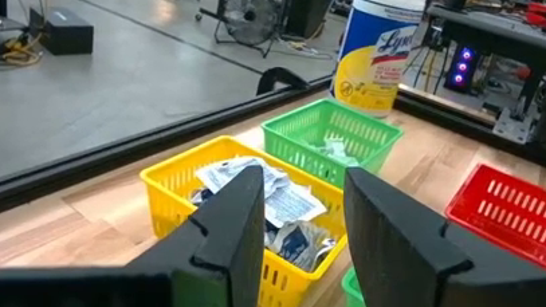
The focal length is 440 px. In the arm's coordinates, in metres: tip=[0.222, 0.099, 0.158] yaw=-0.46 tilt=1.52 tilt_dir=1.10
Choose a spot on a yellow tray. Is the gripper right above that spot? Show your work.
Yellow tray: at (283, 284)
Where the gripper would land: below the picture
Error right in the picture ≈ 0.032 m
Error up in the picture ≈ 0.141 m
Picture right, in the arm's axes = (cos(yaw), sin(yaw)) = (cos(-0.46), sin(-0.46)) = (0.896, -0.444)
Picture up, in the arm's axes = (-sin(yaw), cos(yaw)) = (0.444, 0.896)
Move = error right * picture right + error up * picture up = 0.032 * (0.896, -0.444) + 0.141 * (0.444, 0.896) = (0.091, 0.112) m
New position = tip + move = (0.222, 0.099) + (0.091, 0.112) = (0.313, 0.211) m
Distance to move = sqrt(0.091^2 + 0.112^2) = 0.144 m
Lined up (within 0.02 m)? 0.144 >= 0.02, so no
